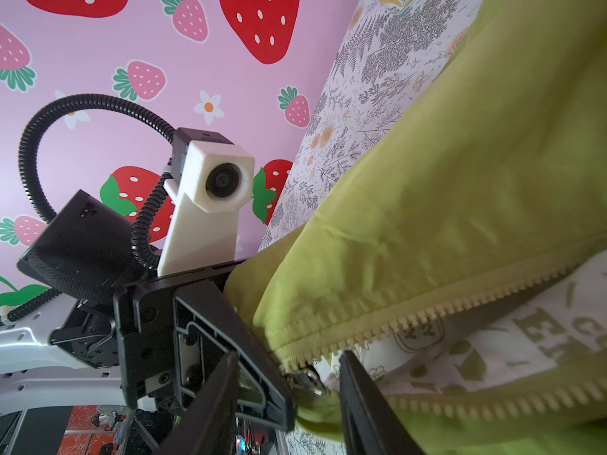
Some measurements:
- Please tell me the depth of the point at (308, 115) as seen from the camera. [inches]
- I'd estimate 24.6 in.
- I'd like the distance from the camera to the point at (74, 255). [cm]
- The depth is 15.8 cm.
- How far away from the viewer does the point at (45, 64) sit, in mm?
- The point at (45, 64) sits about 430 mm away.
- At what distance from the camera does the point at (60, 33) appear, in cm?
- Looks like 42.3 cm.
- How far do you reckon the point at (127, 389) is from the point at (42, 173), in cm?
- About 58.0 cm, straight-line.
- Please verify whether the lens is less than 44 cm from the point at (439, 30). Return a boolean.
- true
